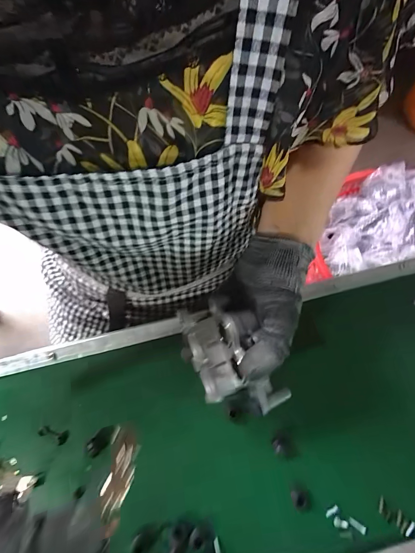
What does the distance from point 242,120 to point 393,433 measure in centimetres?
36.3

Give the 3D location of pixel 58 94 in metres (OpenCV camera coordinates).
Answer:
(-0.084, -0.103, 0.155)

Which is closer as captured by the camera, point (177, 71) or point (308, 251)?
point (177, 71)

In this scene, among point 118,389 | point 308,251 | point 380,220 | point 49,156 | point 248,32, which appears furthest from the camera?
point 380,220

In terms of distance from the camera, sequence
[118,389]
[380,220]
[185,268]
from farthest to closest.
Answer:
[380,220] → [118,389] → [185,268]

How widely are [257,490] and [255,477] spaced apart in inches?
0.44

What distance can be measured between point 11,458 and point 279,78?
0.420 m

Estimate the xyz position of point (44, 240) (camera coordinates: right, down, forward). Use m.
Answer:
(-0.131, -0.029, 0.221)

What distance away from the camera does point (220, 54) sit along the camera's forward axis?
151 mm

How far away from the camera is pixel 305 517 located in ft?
0.926

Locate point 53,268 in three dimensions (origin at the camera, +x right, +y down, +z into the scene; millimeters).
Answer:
(-247, -12, 441)

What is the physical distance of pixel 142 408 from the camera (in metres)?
0.324

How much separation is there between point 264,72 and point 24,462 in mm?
413

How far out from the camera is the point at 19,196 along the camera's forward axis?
174mm

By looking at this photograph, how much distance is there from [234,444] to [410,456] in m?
0.191

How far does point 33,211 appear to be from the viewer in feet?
0.603

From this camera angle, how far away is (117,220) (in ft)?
0.686

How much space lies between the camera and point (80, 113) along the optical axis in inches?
6.40

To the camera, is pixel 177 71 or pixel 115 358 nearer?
pixel 177 71

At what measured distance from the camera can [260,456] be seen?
0.320 metres

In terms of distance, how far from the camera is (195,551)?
0.265 meters

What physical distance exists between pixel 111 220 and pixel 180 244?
67 mm
